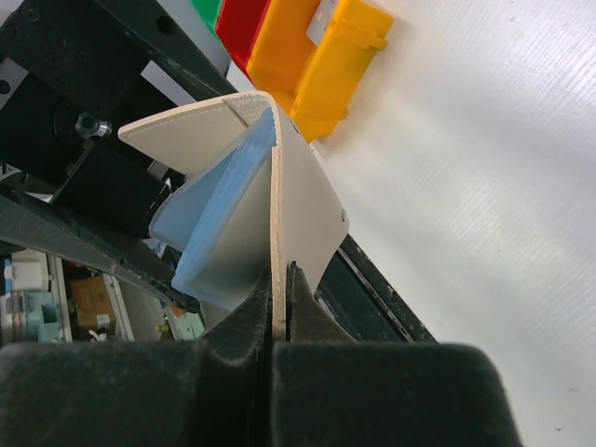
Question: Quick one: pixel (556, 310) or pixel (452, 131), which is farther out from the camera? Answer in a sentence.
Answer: Depth comparison of pixel (452, 131) and pixel (556, 310): the farther is pixel (452, 131).

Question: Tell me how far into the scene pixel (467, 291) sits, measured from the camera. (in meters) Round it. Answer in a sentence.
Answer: Pixel (467, 291) lies at roughly 0.33 m from the camera.

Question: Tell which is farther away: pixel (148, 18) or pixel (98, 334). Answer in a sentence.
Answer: Between pixel (148, 18) and pixel (98, 334), the one lying at greater depth is pixel (98, 334).

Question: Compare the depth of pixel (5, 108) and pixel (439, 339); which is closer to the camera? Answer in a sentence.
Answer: Looking at pixel (5, 108) and pixel (439, 339), the camera sits closer to pixel (5, 108).

